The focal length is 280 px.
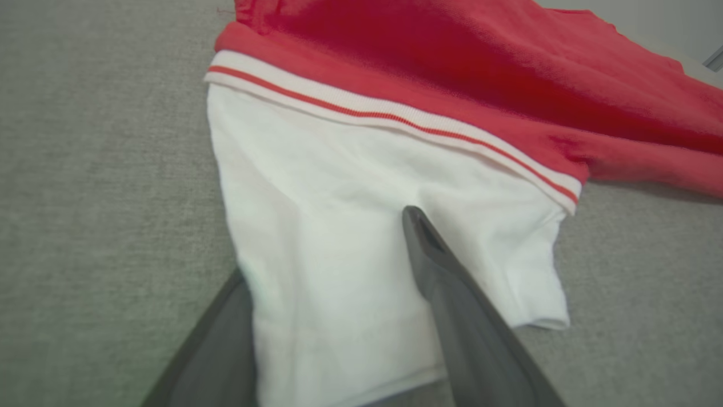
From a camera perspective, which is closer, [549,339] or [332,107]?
[549,339]

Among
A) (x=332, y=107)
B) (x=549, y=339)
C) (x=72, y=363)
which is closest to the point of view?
(x=72, y=363)

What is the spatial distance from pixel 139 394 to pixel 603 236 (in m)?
0.177

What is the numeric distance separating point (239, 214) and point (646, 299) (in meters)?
0.164

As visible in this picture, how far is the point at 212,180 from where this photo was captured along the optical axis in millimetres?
99

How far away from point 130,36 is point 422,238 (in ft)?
0.567

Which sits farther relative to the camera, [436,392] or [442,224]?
[442,224]

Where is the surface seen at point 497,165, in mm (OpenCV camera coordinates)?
(60, -17, 122)

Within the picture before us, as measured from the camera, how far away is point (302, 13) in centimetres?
14.2

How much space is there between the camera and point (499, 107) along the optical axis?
14.7cm

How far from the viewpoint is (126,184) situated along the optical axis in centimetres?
9.2

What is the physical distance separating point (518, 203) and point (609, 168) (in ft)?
0.215

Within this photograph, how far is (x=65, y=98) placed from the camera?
10.5 cm

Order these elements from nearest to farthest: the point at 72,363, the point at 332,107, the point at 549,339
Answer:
1. the point at 72,363
2. the point at 549,339
3. the point at 332,107

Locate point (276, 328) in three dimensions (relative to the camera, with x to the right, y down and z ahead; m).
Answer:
(-0.024, 0.036, 0.080)

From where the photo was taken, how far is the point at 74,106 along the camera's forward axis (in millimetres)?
104

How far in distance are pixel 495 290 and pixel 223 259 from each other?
0.292ft

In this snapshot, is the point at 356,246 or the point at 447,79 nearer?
the point at 356,246

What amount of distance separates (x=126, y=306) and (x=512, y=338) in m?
0.099

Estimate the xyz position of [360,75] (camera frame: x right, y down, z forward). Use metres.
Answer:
(-0.001, -0.065, 0.139)

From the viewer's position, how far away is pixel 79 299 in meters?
0.074

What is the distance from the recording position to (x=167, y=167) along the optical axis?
3.85 inches

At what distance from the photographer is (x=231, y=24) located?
0.136 m
